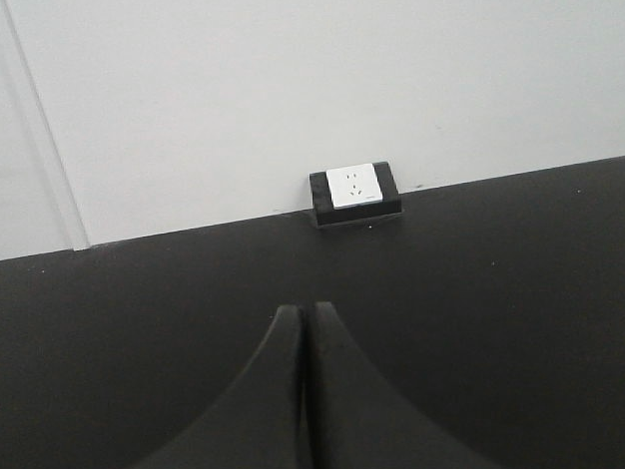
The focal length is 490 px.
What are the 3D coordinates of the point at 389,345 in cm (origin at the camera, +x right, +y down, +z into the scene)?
(8.0, 11.4, 51.3)

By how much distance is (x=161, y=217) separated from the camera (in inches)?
34.99

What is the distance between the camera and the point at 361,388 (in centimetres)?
8.0

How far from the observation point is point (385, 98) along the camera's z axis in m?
0.840

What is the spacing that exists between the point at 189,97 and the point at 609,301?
0.661 m

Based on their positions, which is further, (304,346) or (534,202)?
(534,202)

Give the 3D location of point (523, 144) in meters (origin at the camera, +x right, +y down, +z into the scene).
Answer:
(0.384, -0.165, 0.898)

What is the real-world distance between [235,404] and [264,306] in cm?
55.0

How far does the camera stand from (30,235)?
0.877m

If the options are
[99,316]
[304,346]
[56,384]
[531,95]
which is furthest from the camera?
[531,95]

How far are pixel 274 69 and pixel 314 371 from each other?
0.770m

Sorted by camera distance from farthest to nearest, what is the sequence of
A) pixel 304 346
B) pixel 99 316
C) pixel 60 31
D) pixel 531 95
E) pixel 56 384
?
pixel 531 95
pixel 60 31
pixel 99 316
pixel 56 384
pixel 304 346

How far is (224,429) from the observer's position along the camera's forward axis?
2.68 inches

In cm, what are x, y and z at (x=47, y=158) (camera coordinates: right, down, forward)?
(-44.8, -12.9, 82.3)

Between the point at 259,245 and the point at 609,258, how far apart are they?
48.0cm

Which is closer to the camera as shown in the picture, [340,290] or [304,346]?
[304,346]

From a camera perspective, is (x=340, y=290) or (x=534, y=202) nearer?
(x=340, y=290)

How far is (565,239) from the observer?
0.663 metres

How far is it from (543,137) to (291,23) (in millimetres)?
496

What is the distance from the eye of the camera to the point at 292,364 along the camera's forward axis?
8.8 cm

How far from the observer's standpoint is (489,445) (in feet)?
1.268

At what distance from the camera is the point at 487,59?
0.829 meters

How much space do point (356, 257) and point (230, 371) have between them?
265 mm
